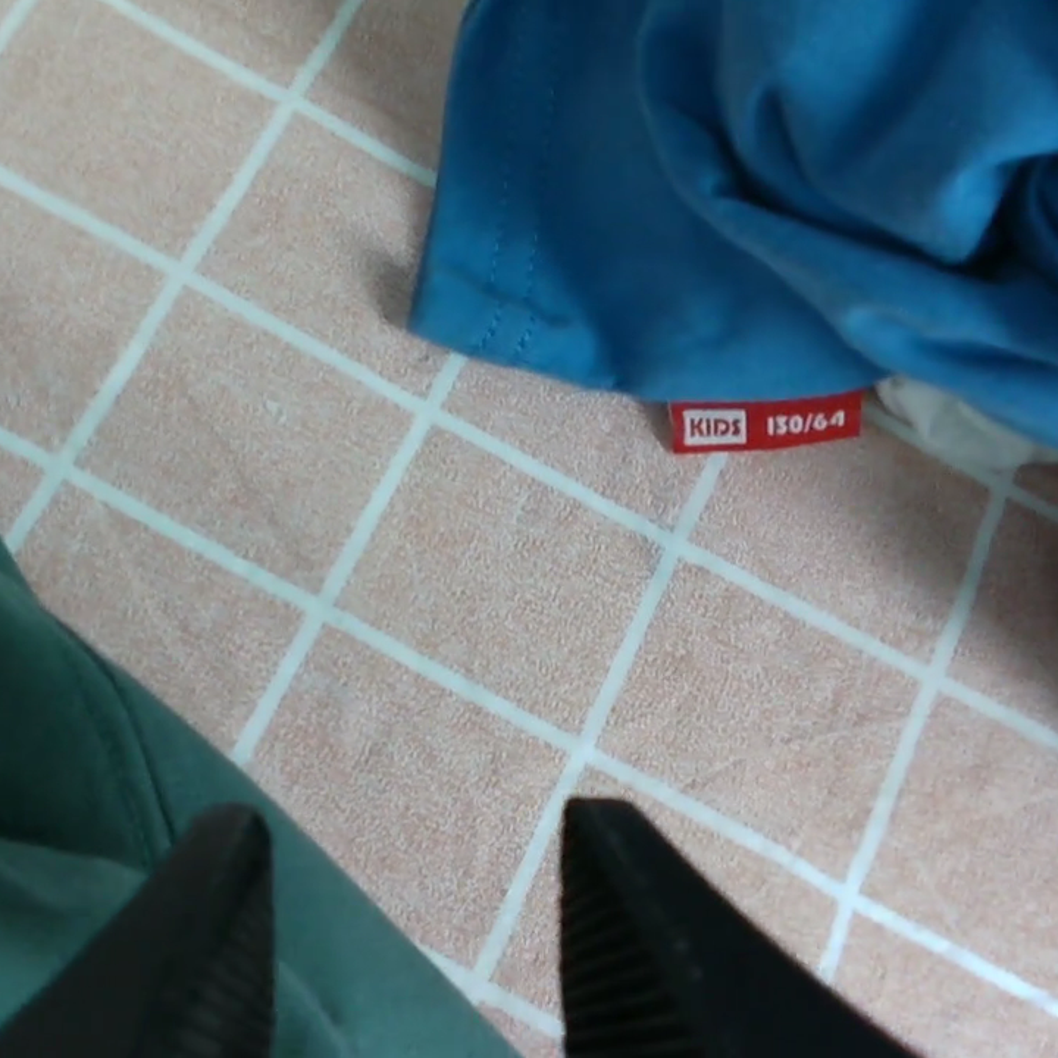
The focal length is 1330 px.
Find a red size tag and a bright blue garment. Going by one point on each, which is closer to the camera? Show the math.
Red size tag: at (711, 423), depth ≈ 22.0 cm
Bright blue garment: at (791, 196), depth ≈ 17.0 cm
Compare the depths: 17.0 < 22.0
Answer: bright blue garment
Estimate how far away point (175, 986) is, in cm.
8.3
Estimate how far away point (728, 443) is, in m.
0.222
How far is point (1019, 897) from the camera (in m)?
0.213
